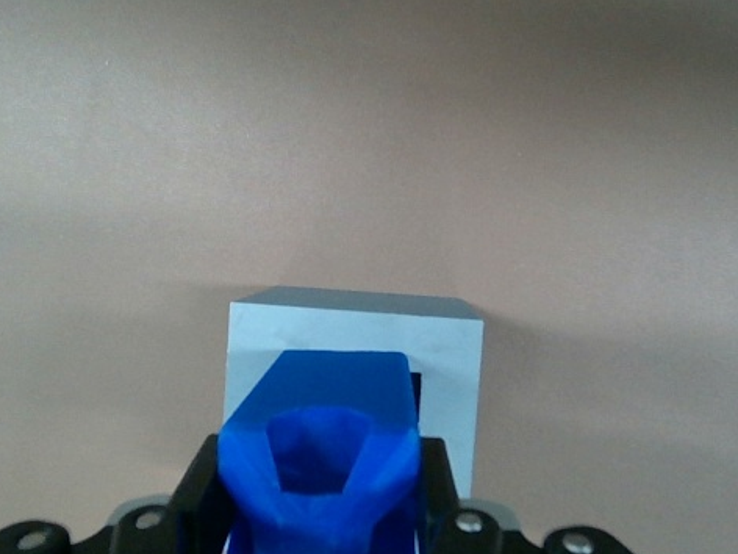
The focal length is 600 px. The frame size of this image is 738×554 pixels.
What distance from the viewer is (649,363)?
0.948ft

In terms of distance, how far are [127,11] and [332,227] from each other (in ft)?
0.478

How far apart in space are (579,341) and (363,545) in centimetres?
19.0

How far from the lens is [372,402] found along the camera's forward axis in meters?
0.162

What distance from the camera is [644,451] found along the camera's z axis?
0.292 metres

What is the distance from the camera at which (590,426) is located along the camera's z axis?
11.49 inches

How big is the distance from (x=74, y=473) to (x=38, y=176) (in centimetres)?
14.9

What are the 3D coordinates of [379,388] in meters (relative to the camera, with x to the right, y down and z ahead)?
(0.003, 0.032, 0.175)

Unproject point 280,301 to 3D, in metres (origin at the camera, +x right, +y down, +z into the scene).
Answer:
(-0.034, 0.009, 0.233)

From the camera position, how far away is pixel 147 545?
4.01 inches

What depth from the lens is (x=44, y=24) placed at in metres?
0.289

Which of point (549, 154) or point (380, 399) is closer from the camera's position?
point (380, 399)

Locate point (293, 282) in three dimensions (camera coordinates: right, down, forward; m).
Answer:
(-0.037, 0.002, 0.293)

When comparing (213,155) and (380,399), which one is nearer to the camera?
(380,399)

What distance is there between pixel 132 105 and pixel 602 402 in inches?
10.62

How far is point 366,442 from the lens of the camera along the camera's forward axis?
0.143 meters

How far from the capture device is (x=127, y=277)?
296mm

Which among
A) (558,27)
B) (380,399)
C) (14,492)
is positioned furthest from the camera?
(14,492)

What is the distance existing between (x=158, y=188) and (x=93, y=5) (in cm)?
9.6

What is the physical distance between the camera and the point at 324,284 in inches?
11.52

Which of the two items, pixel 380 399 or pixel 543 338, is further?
pixel 543 338

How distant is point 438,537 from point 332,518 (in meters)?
0.034

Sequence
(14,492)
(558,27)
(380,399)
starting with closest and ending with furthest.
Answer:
1. (380,399)
2. (558,27)
3. (14,492)
